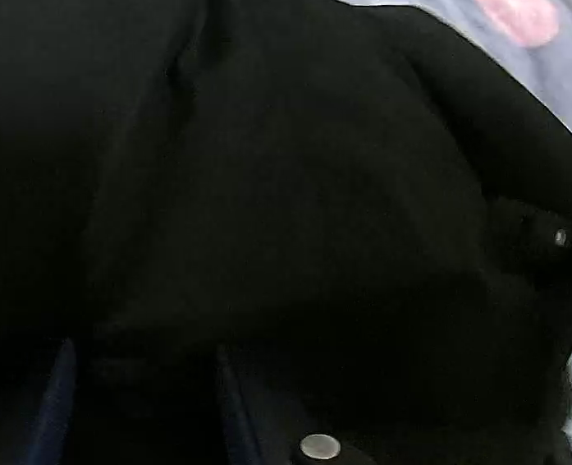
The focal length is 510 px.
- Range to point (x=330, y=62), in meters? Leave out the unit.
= 0.146
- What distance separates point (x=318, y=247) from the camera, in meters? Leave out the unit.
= 0.125
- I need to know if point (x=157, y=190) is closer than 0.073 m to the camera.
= nope
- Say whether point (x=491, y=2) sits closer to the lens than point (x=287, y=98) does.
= nope
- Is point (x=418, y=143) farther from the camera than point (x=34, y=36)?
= yep
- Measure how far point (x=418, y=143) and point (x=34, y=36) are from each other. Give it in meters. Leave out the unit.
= 0.111
